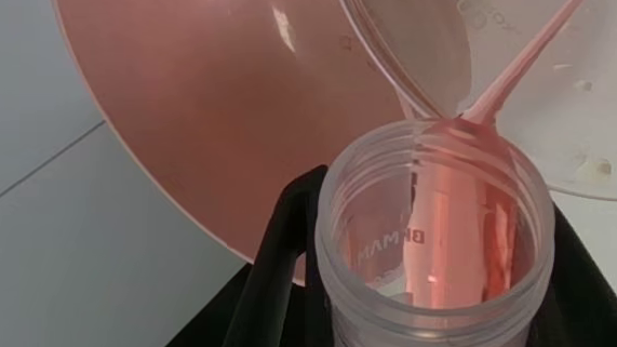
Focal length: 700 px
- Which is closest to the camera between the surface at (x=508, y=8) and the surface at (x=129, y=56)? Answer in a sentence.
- The nearer one is the surface at (x=508, y=8).
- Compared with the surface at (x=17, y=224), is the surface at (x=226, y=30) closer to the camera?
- Yes.
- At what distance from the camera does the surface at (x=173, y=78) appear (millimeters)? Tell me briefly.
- Around 282 mm.
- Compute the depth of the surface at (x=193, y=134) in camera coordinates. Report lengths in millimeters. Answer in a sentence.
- It's 286 mm away.
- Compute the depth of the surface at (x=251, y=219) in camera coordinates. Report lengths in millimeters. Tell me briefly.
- 277 mm.
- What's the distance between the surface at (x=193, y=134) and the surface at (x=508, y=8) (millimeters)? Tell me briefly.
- Around 133 mm, point to point.
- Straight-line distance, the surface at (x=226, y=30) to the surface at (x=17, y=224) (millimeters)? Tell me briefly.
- Approximately 215 mm.
